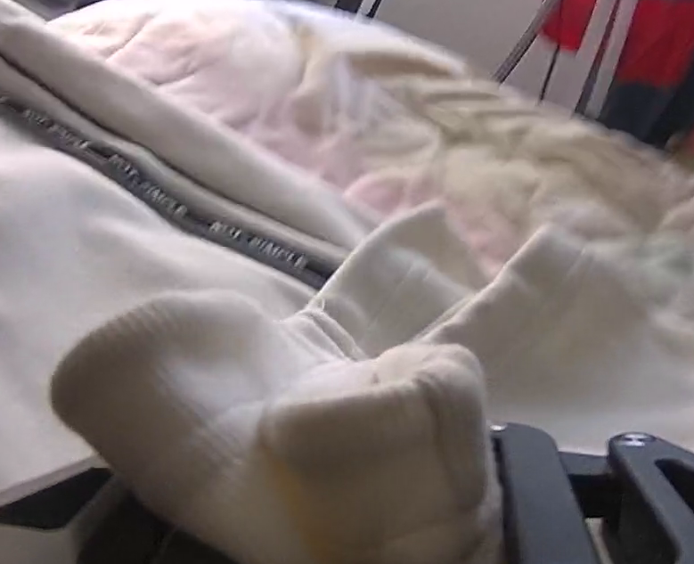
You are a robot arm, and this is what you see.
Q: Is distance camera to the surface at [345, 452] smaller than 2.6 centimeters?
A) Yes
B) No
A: B) No
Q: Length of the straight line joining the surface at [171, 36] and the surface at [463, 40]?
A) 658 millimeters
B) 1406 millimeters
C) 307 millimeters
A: B) 1406 millimeters
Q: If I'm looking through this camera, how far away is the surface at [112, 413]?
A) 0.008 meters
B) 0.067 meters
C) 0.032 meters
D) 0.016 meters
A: B) 0.067 meters
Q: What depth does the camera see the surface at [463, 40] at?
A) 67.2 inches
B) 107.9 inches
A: A) 67.2 inches
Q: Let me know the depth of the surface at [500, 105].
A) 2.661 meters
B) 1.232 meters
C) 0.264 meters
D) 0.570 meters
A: D) 0.570 meters
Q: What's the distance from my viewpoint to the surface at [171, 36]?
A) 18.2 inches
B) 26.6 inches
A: A) 18.2 inches
